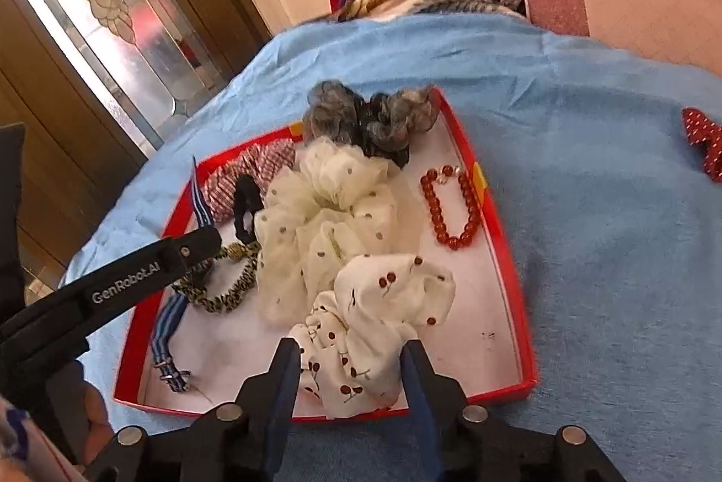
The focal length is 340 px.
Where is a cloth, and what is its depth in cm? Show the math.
Location: (353, 336)
Edges: (321, 402), (409, 254)
Apparent span = √((409 - 321)² + (402 - 254)²) = 172 px
Real span ≈ 7.0 cm
Distance = focal length × real span / apparent span = 340 × 7.0 / 172 = 13.8 cm
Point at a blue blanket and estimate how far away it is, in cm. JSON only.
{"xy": [564, 152], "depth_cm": 21.1}
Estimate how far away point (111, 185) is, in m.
0.737
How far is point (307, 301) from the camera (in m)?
0.182
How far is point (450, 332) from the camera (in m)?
0.166
